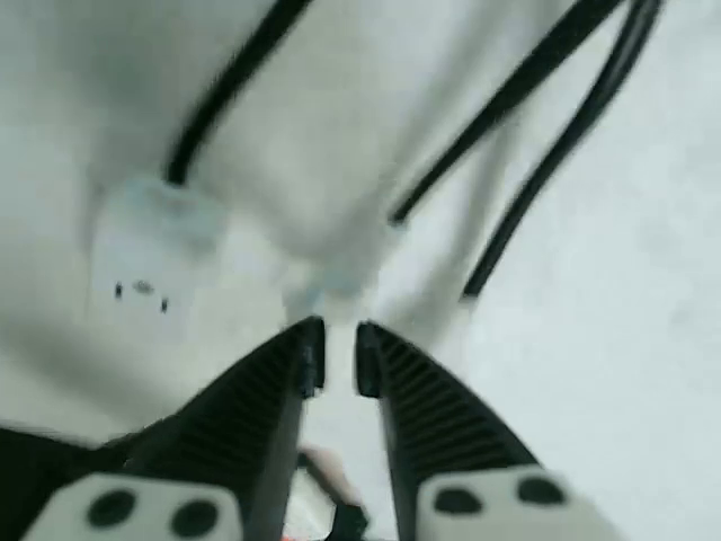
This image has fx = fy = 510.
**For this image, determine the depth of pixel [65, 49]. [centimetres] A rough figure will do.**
11

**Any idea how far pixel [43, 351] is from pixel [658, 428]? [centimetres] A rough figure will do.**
23

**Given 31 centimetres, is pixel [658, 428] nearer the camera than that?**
yes

